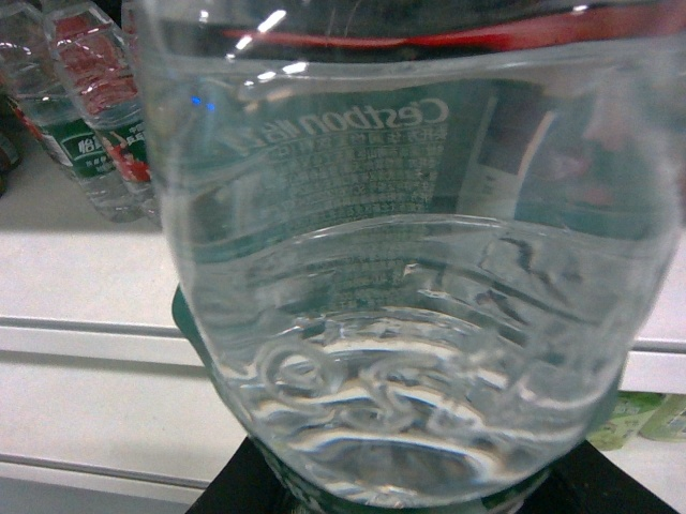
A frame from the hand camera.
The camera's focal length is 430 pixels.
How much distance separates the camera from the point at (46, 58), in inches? 13.1 in
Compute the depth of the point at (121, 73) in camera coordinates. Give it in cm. 31.8 cm
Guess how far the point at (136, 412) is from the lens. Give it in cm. 57.6 cm
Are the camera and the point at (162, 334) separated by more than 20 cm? yes
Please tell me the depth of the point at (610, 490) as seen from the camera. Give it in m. 0.064 m
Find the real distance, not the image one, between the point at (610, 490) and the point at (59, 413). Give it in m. 0.710 m
